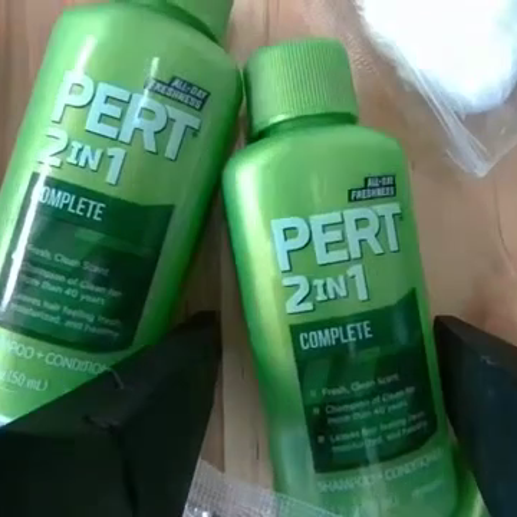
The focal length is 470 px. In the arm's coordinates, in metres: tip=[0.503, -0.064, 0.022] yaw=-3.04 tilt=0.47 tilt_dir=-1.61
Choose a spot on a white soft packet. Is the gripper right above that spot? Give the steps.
White soft packet: pixel (476, 52)
Going straight down, the gripper lands at: (327, 344)
Offset right in the image: about 0.027 m
Offset up in the image: about 0.060 m
Image right, in the arm's axes = (cos(yaw), sin(yaw)) = (cos(-3.04), sin(-3.04)) = (-0.995, -0.101)
Image up, in the arm's axes = (-sin(yaw), cos(yaw)) = (0.101, -0.995)
Move = offset right * image right + offset up * image up = 0.027 * (-0.995, -0.101) + 0.060 * (0.101, -0.995) = (-0.021, -0.062) m
New position = tip + move = (0.503, -0.064) + (-0.021, -0.062) = (0.482, -0.126) m
Distance to move = sqrt((-0.021)^2 + (-0.062)^2) = 0.065 m
Lined up (within 0.02 m)? 0.065 >= 0.02, so no
